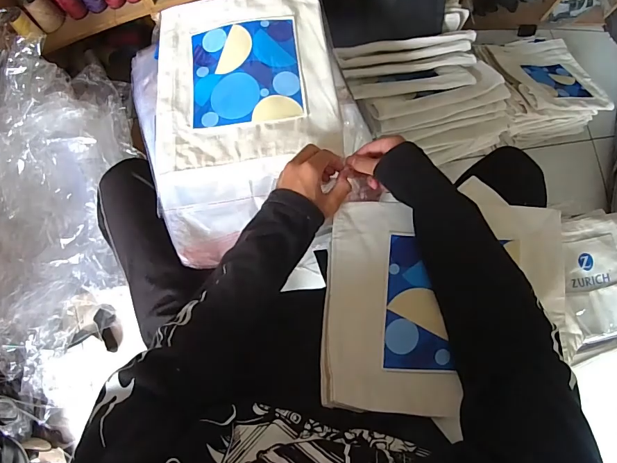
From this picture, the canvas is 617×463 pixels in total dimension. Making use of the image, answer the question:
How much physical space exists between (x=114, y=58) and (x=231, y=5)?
24.63 inches

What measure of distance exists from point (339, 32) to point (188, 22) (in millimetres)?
302

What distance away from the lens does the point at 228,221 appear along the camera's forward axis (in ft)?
1.830

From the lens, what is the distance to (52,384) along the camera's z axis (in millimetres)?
910

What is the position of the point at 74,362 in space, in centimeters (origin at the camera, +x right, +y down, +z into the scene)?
(-63.1, 35.2, 98.9)

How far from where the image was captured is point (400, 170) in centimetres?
47.8

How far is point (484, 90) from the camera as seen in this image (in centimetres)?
77.4

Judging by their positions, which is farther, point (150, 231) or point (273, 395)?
point (150, 231)

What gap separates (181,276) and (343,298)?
20.1 cm

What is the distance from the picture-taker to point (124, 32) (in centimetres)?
100.2

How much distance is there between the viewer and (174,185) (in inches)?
21.35

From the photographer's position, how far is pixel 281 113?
0.552 metres

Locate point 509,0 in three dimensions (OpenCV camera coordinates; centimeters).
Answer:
(64.5, -73.5, 110.3)

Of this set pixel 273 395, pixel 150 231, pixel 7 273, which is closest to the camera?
pixel 273 395

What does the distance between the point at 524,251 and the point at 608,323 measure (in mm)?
423

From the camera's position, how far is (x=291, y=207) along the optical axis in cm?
46.1

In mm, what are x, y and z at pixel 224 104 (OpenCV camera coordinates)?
(-114, -173, 555)

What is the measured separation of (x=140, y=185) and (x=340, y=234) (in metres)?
0.281

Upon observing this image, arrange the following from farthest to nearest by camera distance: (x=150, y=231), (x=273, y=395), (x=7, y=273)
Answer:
(x=7, y=273)
(x=150, y=231)
(x=273, y=395)

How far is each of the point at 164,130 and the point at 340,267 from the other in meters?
0.303

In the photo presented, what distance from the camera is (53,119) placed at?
675mm
